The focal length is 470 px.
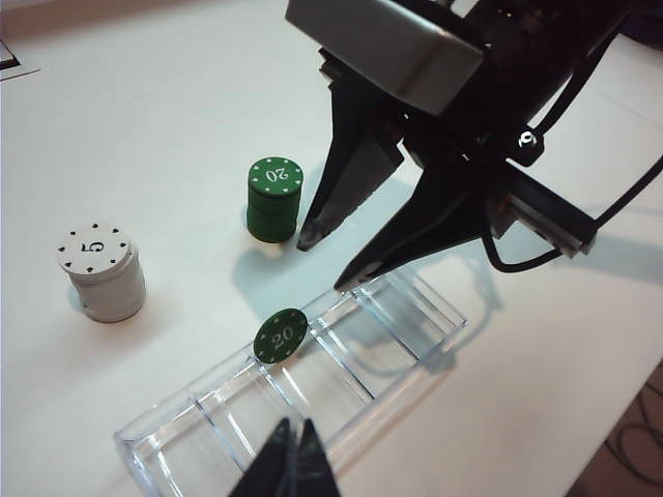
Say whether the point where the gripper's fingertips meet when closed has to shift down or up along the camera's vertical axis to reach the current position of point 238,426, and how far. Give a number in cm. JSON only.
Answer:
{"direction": "down", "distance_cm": 6.3}

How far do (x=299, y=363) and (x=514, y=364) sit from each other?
146 millimetres

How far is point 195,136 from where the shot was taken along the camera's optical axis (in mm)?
419

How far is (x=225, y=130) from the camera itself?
1.412 feet

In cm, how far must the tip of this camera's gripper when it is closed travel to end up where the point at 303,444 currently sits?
0.8

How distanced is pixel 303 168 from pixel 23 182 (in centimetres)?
21.6

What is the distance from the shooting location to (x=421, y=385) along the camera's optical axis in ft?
0.991

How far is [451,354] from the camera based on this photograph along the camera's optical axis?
0.320m

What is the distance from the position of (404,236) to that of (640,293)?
0.894 ft

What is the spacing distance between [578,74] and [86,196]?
336mm

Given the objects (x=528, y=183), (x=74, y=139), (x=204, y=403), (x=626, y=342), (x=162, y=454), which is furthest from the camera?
(x=74, y=139)

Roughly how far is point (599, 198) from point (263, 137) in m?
0.320

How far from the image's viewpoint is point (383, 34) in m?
0.142

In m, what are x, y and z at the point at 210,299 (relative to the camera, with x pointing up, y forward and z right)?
(-0.034, 0.319, -0.088)

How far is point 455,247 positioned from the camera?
38.1cm

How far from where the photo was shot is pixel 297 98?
476mm

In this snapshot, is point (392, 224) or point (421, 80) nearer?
point (421, 80)

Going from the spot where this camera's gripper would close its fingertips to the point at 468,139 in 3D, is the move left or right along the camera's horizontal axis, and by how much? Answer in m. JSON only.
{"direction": "right", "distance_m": 0.065}

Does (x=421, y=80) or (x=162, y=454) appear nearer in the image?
(x=421, y=80)

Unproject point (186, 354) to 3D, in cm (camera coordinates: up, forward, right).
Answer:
(-6.5, 29.2, -9.5)

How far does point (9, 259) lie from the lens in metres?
0.316

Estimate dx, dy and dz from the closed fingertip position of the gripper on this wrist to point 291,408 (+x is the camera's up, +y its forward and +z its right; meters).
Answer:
(-0.057, 0.185, -0.020)

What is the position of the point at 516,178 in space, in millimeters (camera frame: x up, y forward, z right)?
(30, 195, 73)

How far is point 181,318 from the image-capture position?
0.307m

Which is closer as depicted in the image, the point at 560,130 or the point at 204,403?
the point at 204,403

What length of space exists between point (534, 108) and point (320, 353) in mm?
190

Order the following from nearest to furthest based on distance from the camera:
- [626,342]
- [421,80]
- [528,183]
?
1. [421,80]
2. [528,183]
3. [626,342]
